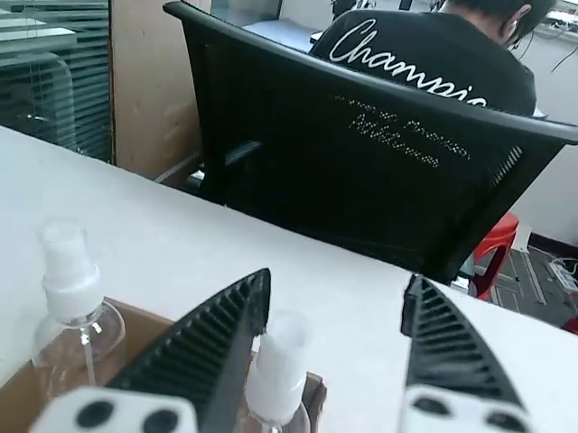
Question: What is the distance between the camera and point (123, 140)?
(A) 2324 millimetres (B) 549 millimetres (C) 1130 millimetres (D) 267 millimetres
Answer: (C) 1130 millimetres

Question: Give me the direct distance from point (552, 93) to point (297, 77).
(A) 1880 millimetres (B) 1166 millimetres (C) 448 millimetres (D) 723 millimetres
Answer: (A) 1880 millimetres

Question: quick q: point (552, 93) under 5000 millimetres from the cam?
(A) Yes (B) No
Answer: (A) Yes

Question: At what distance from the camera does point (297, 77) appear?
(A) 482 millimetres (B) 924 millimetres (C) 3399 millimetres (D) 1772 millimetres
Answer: (A) 482 millimetres

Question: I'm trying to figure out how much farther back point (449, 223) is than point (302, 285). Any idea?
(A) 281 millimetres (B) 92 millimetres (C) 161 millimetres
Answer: (C) 161 millimetres

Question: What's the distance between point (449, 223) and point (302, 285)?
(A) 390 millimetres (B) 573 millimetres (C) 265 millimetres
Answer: (C) 265 millimetres

